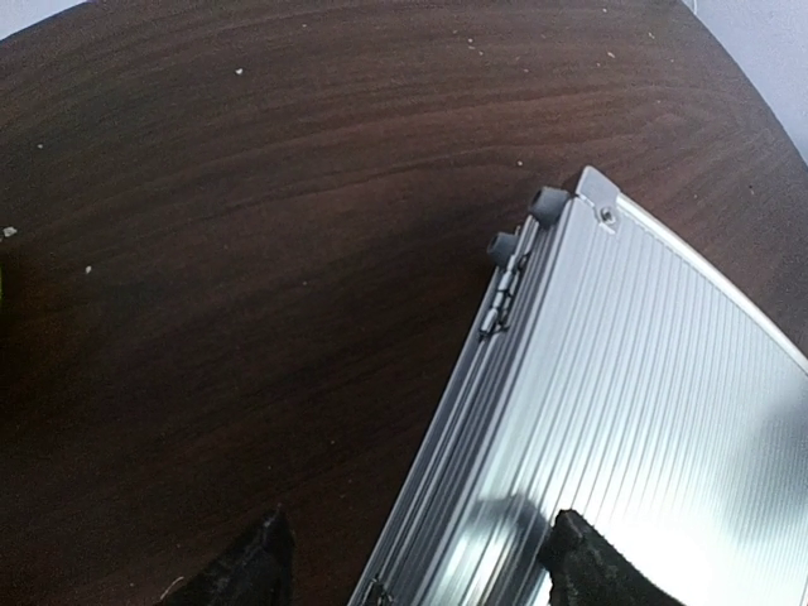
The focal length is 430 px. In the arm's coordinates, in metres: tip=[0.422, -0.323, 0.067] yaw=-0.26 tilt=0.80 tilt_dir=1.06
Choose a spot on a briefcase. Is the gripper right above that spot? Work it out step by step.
Briefcase: pixel (624, 392)
Where the gripper would land: (412, 531)
Offset right in the image ~ 0.059 m
Offset up in the image ~ 0.035 m
Image right, in the arm's axes = (cos(yaw), sin(yaw)) = (cos(-0.26), sin(-0.26)) = (0.966, -0.257)
Image up, in the arm's axes = (-sin(yaw), cos(yaw)) = (0.257, 0.966)
Move = offset right * image right + offset up * image up = 0.059 * (0.966, -0.257) + 0.035 * (0.257, 0.966) = (0.066, 0.019) m
Goal = tip + move = (0.422, -0.323) + (0.066, 0.019) = (0.488, -0.304) m
Distance to move = sqrt(0.066**2 + 0.019**2) = 0.069 m
Lined up (within 0.02 m)? 0.069 >= 0.02, so no
